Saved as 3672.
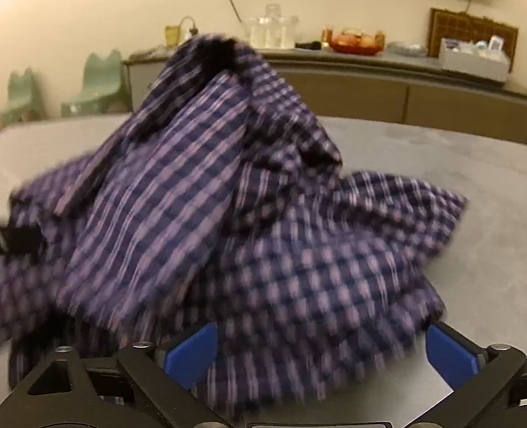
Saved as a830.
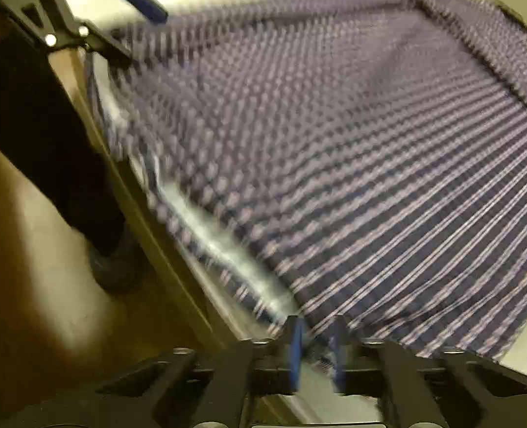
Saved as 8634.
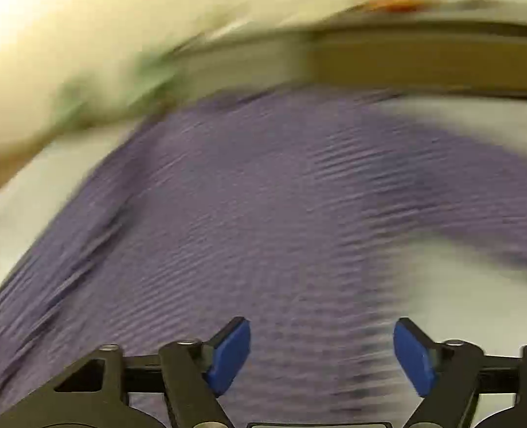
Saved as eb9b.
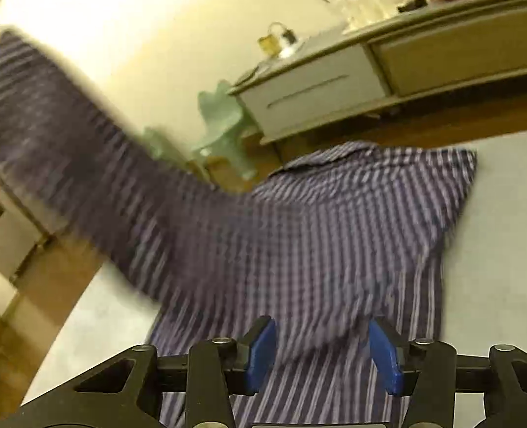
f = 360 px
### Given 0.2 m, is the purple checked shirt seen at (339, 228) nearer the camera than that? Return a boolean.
false

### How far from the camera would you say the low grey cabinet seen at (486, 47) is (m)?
0.93 m

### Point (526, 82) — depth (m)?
1.04 m

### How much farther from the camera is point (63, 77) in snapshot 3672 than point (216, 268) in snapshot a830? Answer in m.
1.88 m

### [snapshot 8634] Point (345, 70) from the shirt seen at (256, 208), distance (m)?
1.15 m

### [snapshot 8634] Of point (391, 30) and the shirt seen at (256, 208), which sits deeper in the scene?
point (391, 30)

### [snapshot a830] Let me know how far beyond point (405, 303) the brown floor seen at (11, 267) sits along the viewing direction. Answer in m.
0.66 m

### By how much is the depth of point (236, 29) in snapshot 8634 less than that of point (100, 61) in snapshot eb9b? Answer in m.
0.67 m

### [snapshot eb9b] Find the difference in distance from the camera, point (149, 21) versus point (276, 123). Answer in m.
0.25 m

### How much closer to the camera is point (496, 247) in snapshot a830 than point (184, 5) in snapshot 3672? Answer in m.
1.49 m

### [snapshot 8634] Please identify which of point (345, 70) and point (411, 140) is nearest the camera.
point (411, 140)

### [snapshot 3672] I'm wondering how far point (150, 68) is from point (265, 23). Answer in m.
0.56 m

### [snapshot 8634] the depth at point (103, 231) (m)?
0.33 m

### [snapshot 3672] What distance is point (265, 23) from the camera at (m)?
1.48 m

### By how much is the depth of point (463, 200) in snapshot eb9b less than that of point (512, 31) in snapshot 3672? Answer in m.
1.03 m

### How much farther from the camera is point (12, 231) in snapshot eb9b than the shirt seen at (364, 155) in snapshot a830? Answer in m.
4.04 m

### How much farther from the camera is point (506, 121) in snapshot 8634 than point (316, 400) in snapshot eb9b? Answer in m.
0.10 m

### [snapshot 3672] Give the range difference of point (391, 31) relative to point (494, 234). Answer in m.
1.25 m

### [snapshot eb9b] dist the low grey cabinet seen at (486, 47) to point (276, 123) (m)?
0.93 m

